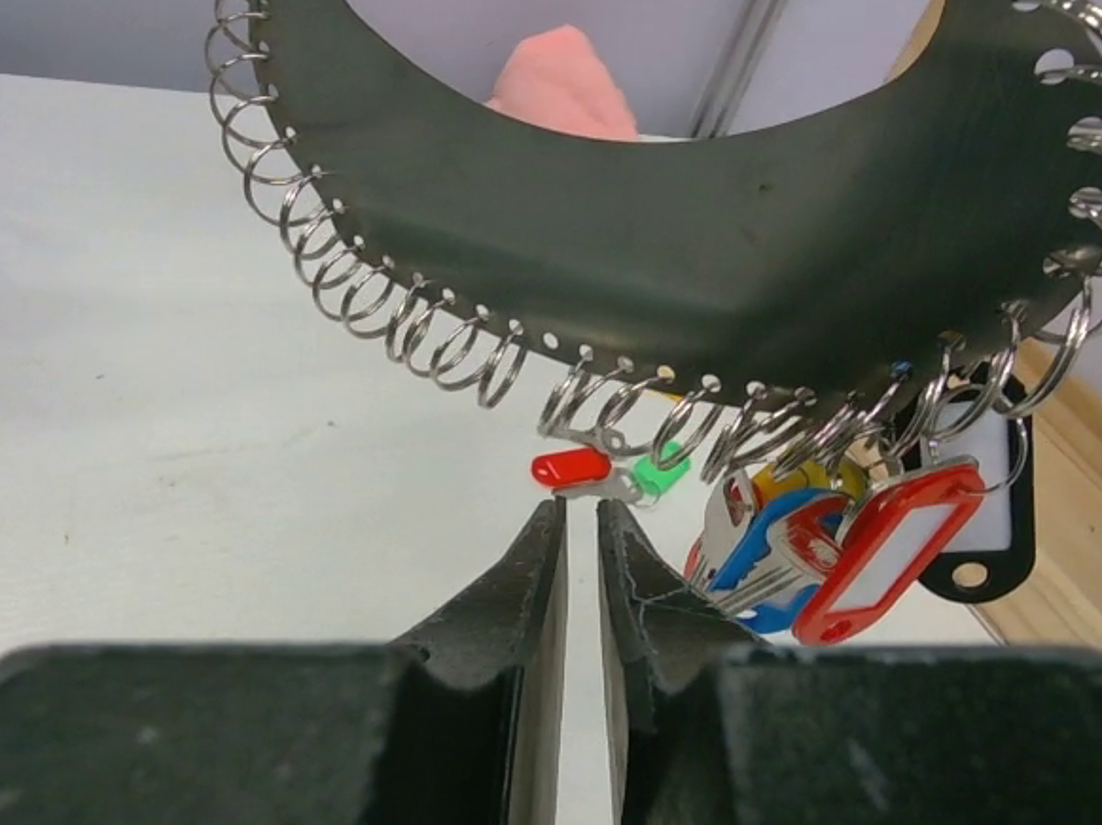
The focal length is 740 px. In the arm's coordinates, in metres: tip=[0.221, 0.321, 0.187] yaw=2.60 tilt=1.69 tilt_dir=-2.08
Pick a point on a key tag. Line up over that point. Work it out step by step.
Key tag: at (909, 515)
Going straight down, the gripper lands at: (423, 816)
Offset right in the picture ~ 0.043 m
Offset up in the picture ~ -0.020 m, after correcting for the viewing angle (in raw pixels, the point is above the landing spot)
Picture right, in the arm's axes = (cos(yaw), sin(yaw)) = (cos(2.60), sin(2.60)) = (-0.857, 0.516)
Picture up, in the arm's axes = (-sin(yaw), cos(yaw)) = (-0.516, -0.857)
Move = offset right * picture right + offset up * picture up = 0.043 * (-0.857, 0.516) + (-0.020) * (-0.516, -0.857) = (-0.027, 0.039) m
Goal = tip + move = (0.221, 0.321) + (-0.027, 0.039) = (0.194, 0.360) m
Distance to move = sqrt((-0.027)**2 + 0.039**2) = 0.047 m
Lined up already (within 0.02 m)? 0.047 >= 0.02, so no
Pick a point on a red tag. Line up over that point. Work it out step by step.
Red tag: at (582, 464)
Going straight down, the gripper lands at: (423, 816)
Offset right in the picture ~ 0.059 m
Offset up in the picture ~ 0.187 m
Picture right, in the arm's axes = (cos(yaw), sin(yaw)) = (cos(2.60), sin(2.60)) = (-0.857, 0.516)
Picture up, in the arm's axes = (-sin(yaw), cos(yaw)) = (-0.516, -0.857)
Move = offset right * picture right + offset up * picture up = 0.059 * (-0.857, 0.516) + 0.187 * (-0.516, -0.857) = (-0.147, -0.130) m
Goal = tip + move = (0.221, 0.321) + (-0.147, -0.130) = (0.074, 0.191) m
Distance to move = sqrt((-0.147)**2 + (-0.130)**2) = 0.196 m
Lined up already (within 0.02 m)? 0.196 >= 0.02, so no
